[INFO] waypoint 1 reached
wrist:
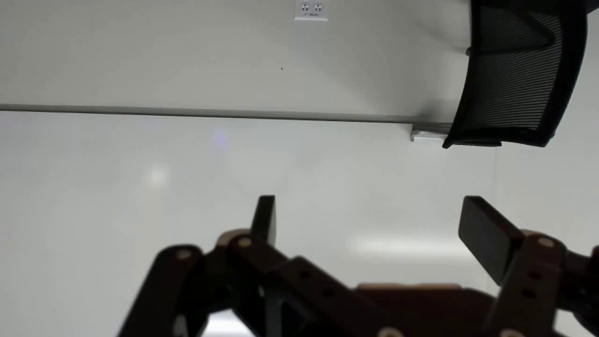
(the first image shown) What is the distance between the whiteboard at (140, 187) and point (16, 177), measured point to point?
My estimate is 417 mm.
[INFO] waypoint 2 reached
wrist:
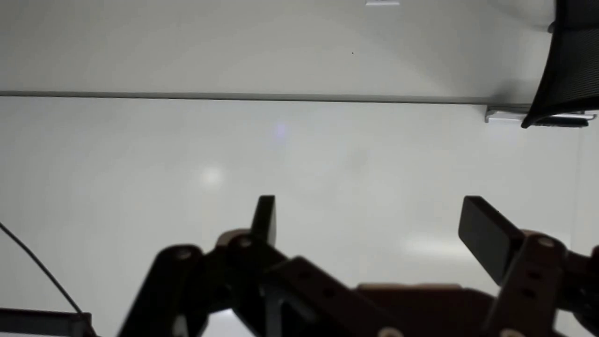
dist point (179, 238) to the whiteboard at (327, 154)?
My estimate is 656 mm.
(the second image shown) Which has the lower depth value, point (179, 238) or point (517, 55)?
Point (517, 55) is closest.
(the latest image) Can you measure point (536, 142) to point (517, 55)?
Just about 291 mm.
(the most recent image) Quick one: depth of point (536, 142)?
Somewhere near 1134 mm.
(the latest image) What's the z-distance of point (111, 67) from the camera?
Looks like 1262 mm.
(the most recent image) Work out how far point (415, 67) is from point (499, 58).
Close to 259 mm.
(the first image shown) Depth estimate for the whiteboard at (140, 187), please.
Looks like 1170 mm.
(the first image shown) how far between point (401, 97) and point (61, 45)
Straight line: 1112 mm.
